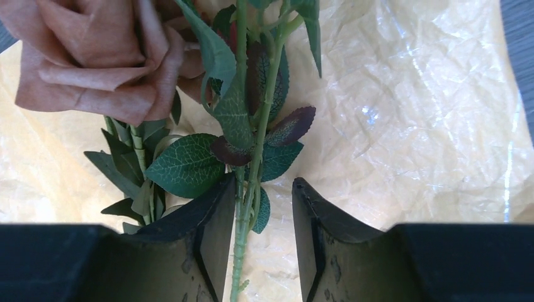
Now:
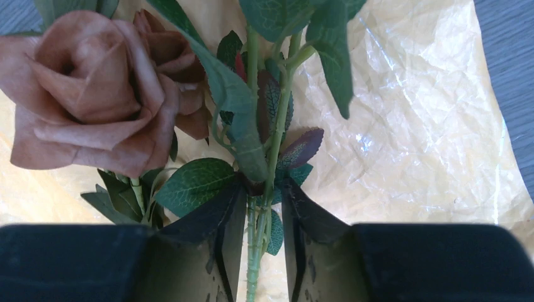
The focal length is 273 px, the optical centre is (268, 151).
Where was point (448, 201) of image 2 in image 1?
[456, 180]
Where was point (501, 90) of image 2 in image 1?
[517, 58]
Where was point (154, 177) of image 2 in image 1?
[156, 143]
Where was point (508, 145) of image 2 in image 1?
[523, 120]
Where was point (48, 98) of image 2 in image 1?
[53, 40]
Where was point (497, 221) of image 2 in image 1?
[508, 202]
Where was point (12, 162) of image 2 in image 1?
[17, 103]
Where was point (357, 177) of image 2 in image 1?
[362, 152]
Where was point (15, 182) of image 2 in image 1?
[26, 148]
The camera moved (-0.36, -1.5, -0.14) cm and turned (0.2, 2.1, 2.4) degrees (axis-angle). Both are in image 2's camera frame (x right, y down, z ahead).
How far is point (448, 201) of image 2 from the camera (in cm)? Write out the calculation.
In image 1: (456, 180)
Lens distortion: small
With the camera's turn undone = (456, 180) rotated by (-0.2, -2.1, -2.4) degrees = (443, 173)
Parallax in y = 173 - 201 = -28 px
Pixels from centre = 173 - 151 = 22 px
Depth = (focal length * move down - pixels from centre * move ahead) / parallax = (273 * (-1.5) - 22 * (-0.14)) / (-28) = (-409.5 - (-3.08)) / (-28) = -406.42 / (-28) = 14.5 cm
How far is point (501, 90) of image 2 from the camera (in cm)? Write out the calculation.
In image 1: (517, 58)
Lens distortion: small
With the camera's turn undone = (517, 58) rotated by (-0.2, -2.1, -2.4) degrees = (495, 52)
Parallax in y = 52 - 90 = -38 px
Pixels from centre = 52 - 151 = -99 px
Depth = (focal length * move down - pixels from centre * move ahead) / parallax = (273 * (-1.5) - (-99) * (-0.14)) / (-38) = (-409.5 - 13.86) / (-38) = -423.36 / (-38) = 11.1 cm
